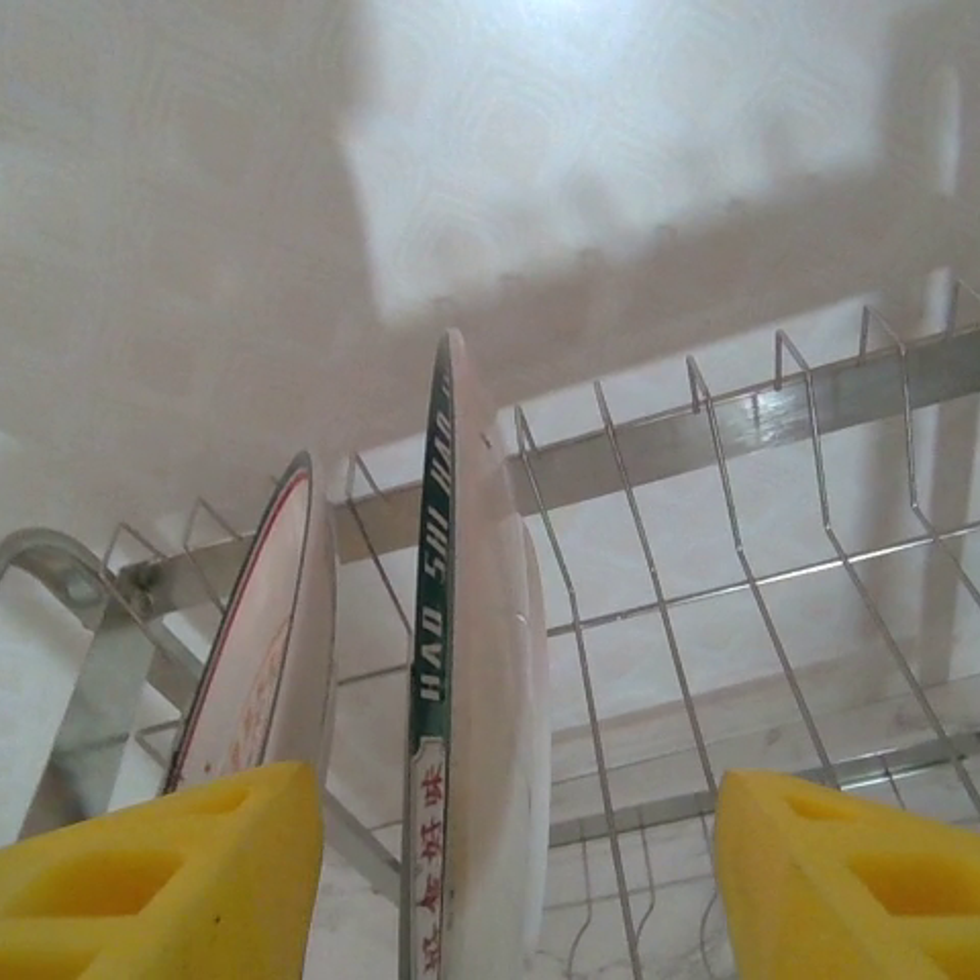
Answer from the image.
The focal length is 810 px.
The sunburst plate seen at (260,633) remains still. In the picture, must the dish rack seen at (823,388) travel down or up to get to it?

Down

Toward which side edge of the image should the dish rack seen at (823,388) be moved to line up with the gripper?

Left

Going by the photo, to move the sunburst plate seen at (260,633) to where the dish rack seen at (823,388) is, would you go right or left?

Right

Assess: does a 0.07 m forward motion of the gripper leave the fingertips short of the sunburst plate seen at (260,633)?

Yes

